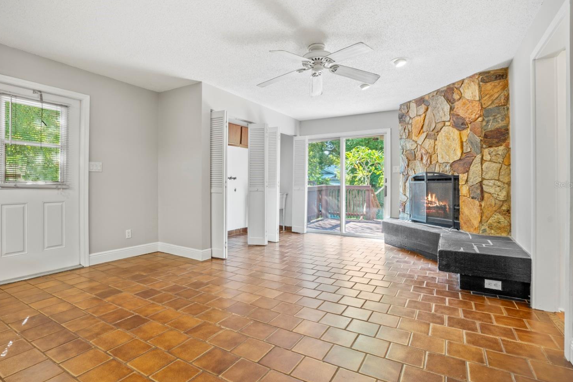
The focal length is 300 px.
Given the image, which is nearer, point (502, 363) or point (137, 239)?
point (502, 363)

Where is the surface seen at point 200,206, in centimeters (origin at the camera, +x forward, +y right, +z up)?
(403, -117, -20)

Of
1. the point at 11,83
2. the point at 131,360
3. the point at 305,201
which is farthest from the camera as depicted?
the point at 305,201

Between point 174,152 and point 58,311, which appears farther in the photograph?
point 174,152

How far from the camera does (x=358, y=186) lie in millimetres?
5910

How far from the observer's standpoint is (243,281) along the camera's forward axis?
10.4 feet

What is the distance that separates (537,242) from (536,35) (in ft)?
5.52

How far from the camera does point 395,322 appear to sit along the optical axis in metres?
2.27

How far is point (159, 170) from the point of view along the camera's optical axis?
449 cm

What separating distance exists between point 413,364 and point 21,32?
4.11 m

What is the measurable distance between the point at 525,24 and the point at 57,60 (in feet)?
15.5

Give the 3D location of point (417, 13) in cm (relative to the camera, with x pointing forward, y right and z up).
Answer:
(240, 106, 143)

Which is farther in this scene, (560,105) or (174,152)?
(174,152)

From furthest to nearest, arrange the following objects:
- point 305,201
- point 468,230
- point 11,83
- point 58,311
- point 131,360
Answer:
point 305,201, point 468,230, point 11,83, point 58,311, point 131,360

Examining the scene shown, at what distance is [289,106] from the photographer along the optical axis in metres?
5.39

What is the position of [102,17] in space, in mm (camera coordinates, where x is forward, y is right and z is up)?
(2409, -1541, 1449)

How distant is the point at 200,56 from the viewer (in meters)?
3.19

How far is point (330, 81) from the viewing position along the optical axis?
3925 millimetres

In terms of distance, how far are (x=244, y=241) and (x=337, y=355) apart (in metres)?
3.68

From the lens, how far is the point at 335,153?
6182mm

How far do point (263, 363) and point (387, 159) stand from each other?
4.64 meters

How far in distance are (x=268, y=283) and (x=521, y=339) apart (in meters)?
2.04

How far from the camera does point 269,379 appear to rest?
1587 mm
